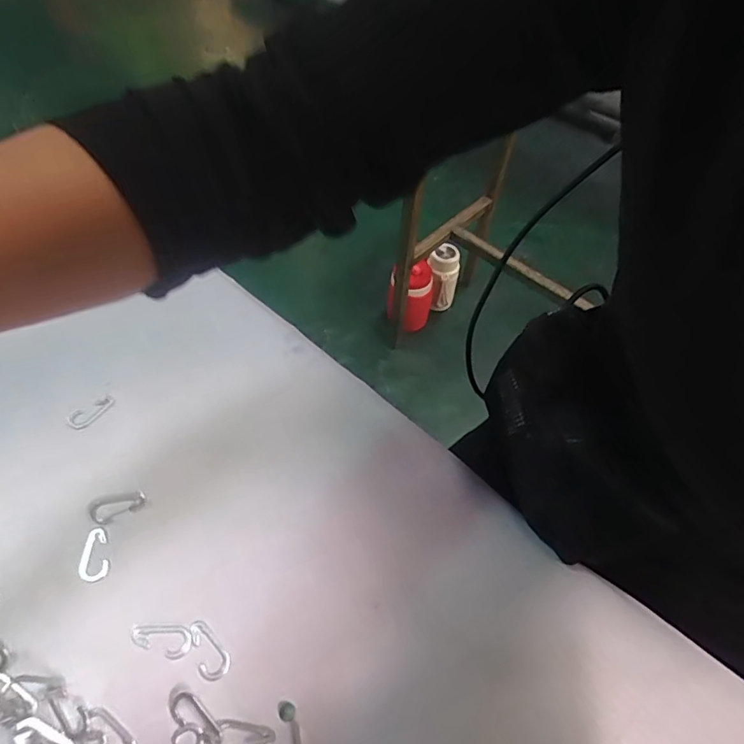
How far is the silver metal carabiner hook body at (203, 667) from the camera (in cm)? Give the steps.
Edge pixels: (201, 620), (213, 681)
Physical size ≈ 4.0 cm
Size in the image = √((213 − 201)² + (681 − 620)²) = 62 px
Focal length ≈ 500 px
Distance from the camera = focal length × physical size / size in the image = 500 × 4.0 / 62 = 32.3 cm
